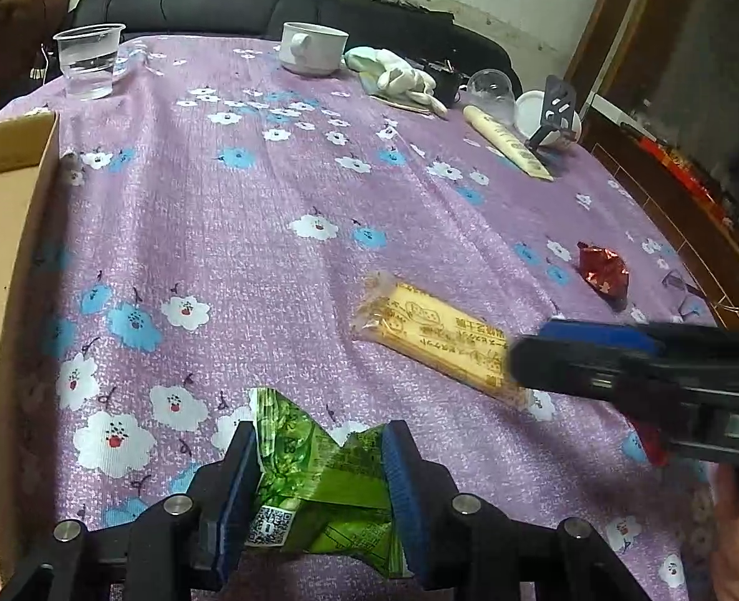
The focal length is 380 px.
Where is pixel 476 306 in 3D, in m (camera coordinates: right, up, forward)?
(0.060, -0.003, 0.210)

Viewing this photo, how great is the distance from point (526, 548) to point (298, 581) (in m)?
0.070

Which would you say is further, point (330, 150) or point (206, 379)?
point (330, 150)

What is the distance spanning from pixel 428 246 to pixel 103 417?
19.7cm

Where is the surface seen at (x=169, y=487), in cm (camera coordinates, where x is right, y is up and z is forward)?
(-6.1, -5.8, 9.8)

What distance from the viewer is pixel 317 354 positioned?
0.510 ft

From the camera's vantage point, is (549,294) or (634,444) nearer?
(634,444)

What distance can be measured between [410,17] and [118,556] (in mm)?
1647

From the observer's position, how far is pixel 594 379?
107 millimetres

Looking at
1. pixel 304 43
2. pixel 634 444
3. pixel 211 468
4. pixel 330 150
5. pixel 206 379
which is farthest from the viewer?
pixel 304 43

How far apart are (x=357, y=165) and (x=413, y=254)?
0.323 feet

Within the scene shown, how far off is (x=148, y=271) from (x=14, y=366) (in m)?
0.073

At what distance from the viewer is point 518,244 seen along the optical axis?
27.7 cm

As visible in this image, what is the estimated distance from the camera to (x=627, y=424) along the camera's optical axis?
0.187 m

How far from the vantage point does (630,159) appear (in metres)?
1.013

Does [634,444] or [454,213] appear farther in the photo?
[454,213]

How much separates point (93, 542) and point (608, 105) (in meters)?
1.573

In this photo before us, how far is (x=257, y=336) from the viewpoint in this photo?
0.152 metres

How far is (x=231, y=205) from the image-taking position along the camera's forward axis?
8.00 inches

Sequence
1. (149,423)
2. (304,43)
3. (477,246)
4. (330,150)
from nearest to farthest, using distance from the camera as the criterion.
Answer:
(149,423) < (477,246) < (330,150) < (304,43)

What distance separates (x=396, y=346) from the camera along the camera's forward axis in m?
0.169

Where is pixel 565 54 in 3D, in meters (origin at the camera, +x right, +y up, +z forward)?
(1.029, 1.245, 1.462)

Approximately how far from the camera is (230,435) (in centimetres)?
12.0
